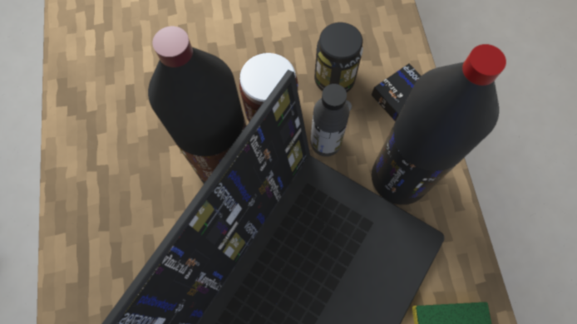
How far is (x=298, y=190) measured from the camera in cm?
62.9

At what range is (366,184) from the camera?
64.3 cm

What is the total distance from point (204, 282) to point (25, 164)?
1275 millimetres

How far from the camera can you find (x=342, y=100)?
1.716 ft

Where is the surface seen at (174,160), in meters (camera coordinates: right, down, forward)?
(-0.174, -0.002, 0.660)

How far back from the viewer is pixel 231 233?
20.39 inches

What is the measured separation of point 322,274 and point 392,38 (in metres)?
0.411

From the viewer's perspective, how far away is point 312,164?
0.642 m

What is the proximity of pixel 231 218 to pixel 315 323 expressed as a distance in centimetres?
19.2

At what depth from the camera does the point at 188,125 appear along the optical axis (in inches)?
16.57

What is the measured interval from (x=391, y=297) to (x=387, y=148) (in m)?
0.204

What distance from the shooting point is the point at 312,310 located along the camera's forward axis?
0.571 m

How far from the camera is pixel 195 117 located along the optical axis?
16.35 inches

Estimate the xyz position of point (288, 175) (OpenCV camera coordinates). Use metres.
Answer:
(0.000, 0.019, 0.601)

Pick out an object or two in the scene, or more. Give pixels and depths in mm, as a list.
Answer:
- bottle [329,120]: 551 mm
- jar [338,56]: 596 mm
